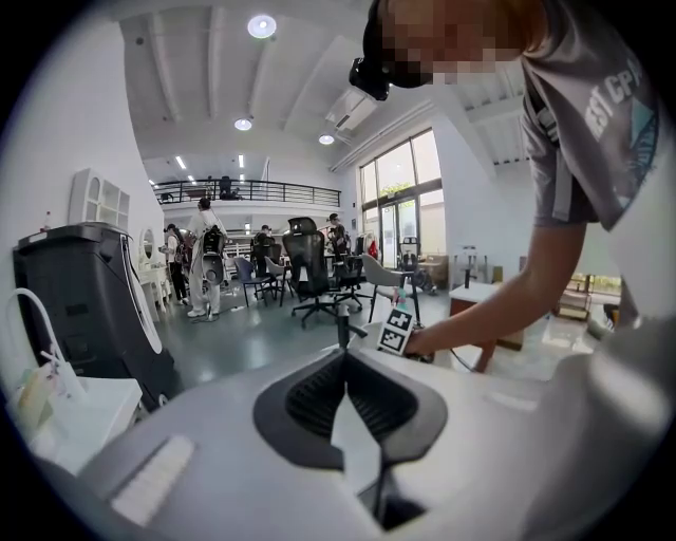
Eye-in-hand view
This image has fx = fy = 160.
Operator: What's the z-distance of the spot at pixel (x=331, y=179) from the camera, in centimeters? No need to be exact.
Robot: It's 664 centimeters away.
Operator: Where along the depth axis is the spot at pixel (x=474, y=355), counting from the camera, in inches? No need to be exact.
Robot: Its depth is about 16 inches.
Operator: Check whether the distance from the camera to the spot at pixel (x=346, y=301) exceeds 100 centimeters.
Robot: yep
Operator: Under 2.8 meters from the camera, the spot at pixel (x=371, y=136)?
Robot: nope
